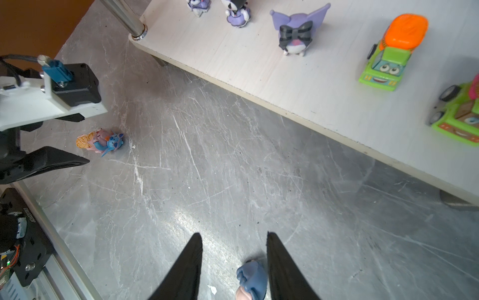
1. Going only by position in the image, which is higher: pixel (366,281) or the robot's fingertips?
the robot's fingertips
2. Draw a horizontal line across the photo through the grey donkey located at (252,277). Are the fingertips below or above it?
above
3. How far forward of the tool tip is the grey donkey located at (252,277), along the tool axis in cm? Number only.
4.4
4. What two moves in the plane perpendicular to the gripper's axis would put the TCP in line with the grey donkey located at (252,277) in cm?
2.0 right, then 11.7 down
